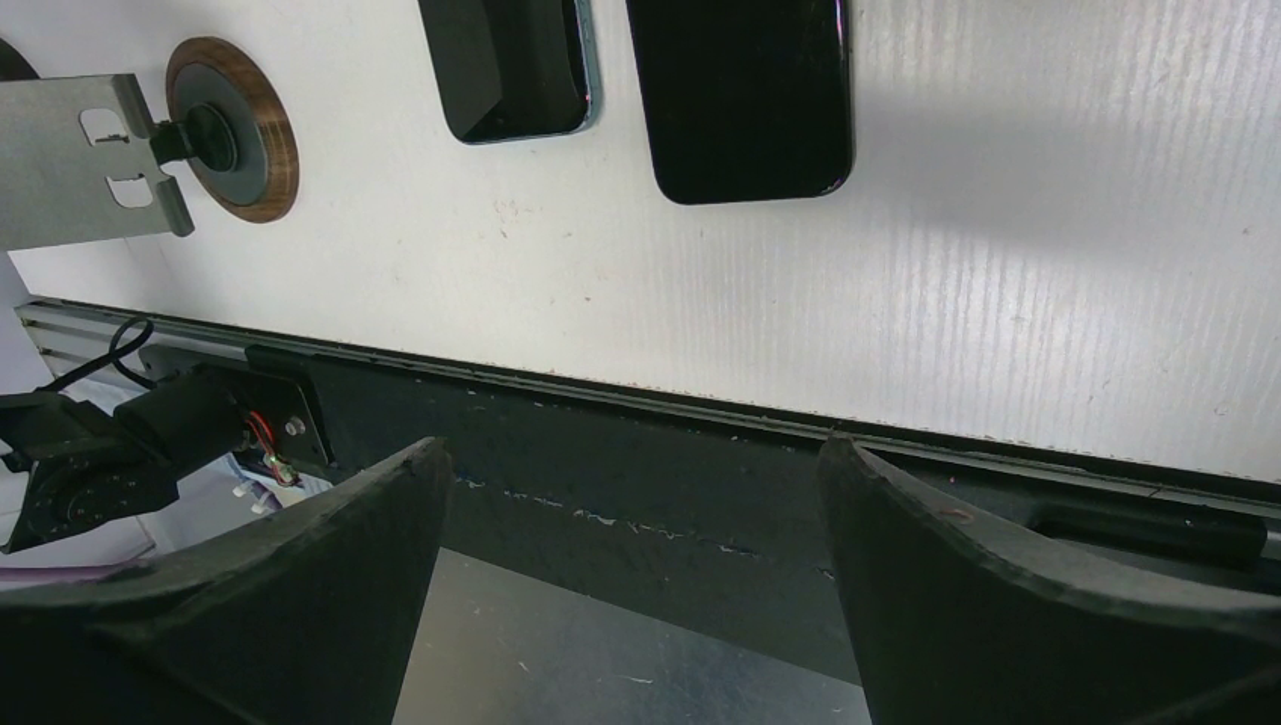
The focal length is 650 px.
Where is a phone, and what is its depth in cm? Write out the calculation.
Position in the image: (740, 59)
Edges: (642, 103), (849, 93)
Apparent size = sqrt((849 - 642)**2 + (103 - 93)**2) = 207 px
Physical size ~ 7.2 cm
Depth = focal length * physical size / apparent size = 650 * 7.2 / 207 = 22.6 cm
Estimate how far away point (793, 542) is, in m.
0.299
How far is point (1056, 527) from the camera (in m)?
0.239
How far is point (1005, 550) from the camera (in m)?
0.082
